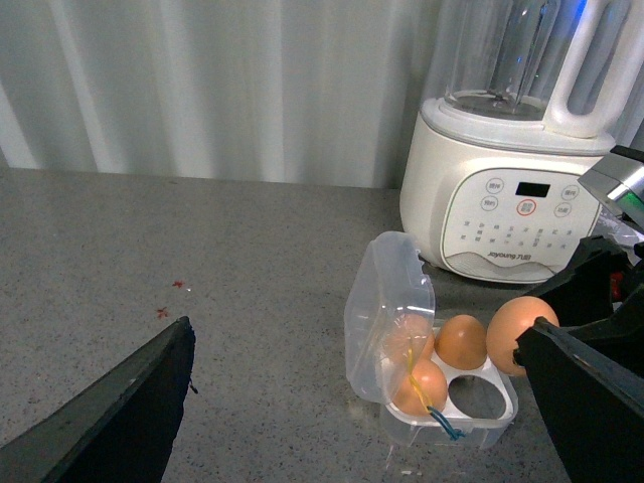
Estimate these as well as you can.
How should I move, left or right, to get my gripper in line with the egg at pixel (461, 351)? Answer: Right.
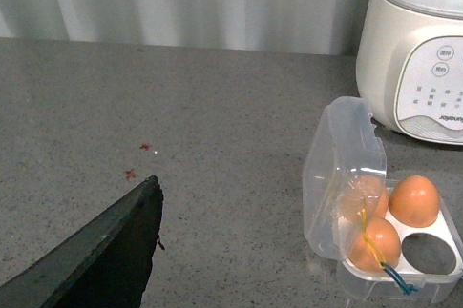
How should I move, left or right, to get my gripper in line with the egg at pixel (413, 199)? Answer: Right.
